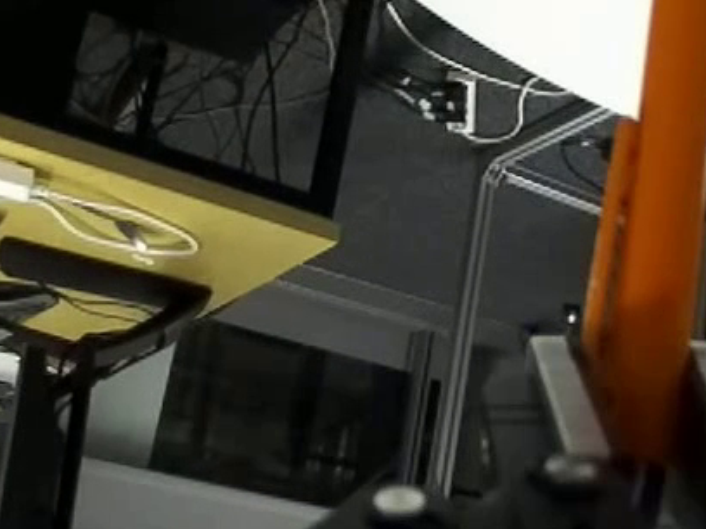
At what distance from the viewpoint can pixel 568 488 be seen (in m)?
0.124

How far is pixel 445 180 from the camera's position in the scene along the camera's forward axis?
289.8cm

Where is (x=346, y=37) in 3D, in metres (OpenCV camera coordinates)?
(-0.005, -0.252, 1.392)

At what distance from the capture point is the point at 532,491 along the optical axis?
0.126 meters

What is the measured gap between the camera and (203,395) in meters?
3.753

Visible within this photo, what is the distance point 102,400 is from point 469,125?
1668 mm

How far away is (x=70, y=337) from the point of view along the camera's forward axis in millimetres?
1902

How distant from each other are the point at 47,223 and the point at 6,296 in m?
0.344

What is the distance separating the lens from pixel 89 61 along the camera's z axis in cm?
162.4

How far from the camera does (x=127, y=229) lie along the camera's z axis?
1.352 metres

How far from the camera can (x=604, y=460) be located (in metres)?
0.128

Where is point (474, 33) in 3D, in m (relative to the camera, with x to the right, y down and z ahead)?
(0.080, -0.150, 0.810)

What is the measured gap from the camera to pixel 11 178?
48.24 inches

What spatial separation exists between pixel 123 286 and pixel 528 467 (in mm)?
1451

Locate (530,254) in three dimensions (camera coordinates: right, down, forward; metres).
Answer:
(0.457, -0.024, 3.189)

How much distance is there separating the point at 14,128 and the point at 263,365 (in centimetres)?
269.1

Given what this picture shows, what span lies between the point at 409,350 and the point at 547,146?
1467mm
